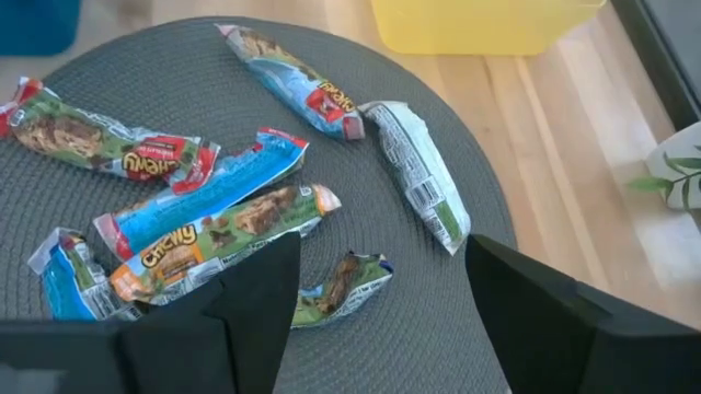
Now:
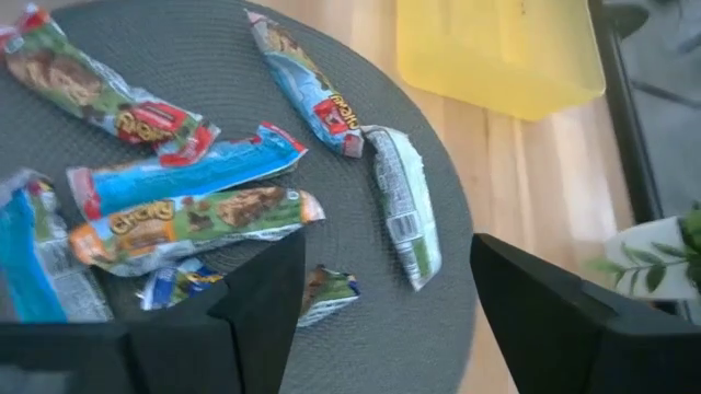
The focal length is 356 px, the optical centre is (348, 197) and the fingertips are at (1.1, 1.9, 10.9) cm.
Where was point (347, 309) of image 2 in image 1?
[386, 288]
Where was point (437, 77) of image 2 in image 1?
[424, 38]
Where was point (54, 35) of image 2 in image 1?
[49, 99]
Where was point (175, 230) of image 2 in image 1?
[201, 251]
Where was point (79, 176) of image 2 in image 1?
[105, 223]
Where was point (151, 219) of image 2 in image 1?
[177, 246]
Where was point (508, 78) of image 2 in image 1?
[497, 16]
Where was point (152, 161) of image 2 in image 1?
[165, 192]
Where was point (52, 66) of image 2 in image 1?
[54, 128]
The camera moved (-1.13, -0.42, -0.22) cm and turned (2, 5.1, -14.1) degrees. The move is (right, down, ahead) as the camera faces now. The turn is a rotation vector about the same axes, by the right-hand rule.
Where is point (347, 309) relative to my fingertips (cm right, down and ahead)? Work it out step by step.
Same point in image 1: (386, 288)
Lens distortion: small
Corrected for the turn = (386, 288) rotated by (-2, -5.1, 14.1) degrees = (330, 304)
Shift in x = 330 - 347 = -17 px
Pixels from centre = 330 - 348 = -18 px
Depth = (focal length * move right - pixels from centre * move ahead) / shift = (356 * (-1.13) - (-18) * (-0.22)) / (-17) = (-402.28 - 3.96) / (-17) = -406.24 / (-17) = 23.9 cm
Right of the camera = (x - centre x) * depth / focal length = (347 - 348) * 23.9 / 356 = -0.1 cm
Down from the camera = (y - centre y) * depth / focal length = (309 - 197) * 23.9 / 356 = 7.5 cm
Offset = (right, down, depth) - fingertips = (-0.1, 7.5, 23.9) - (1.1, 1.9, 10.9) = (-1.2, 5.6, 13.0) cm
If I closed now, would that point be between the fingertips? no
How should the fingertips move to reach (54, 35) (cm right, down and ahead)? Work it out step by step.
Same point in image 1: (49, 99)
Lens distortion: small
Corrected for the turn = (49, 99) rotated by (-2, -5.1, 14.1) degrees = (30, 27)
Shift in x = 30 - 54 = -24 px
Pixels from centre = 30 - 348 = -318 px
Depth = (focal length * move right - pixels from centre * move ahead) / shift = (356 * (-1.13) - (-318) * (-0.22)) / (-24) = (-402.28 - 69.96) / (-24) = -472.24 / (-24) = 19.7 cm
Right of the camera ≈ -16.5 cm
Down from the camera ≈ -9.1 cm
Offset = (right, down, depth) - fingertips = (-16.5, -9.1, 19.7) - (1.1, 1.9, 10.9) = (-17.6, -11.0, 8.8) cm
If I closed now, would that point be between the fingertips? no
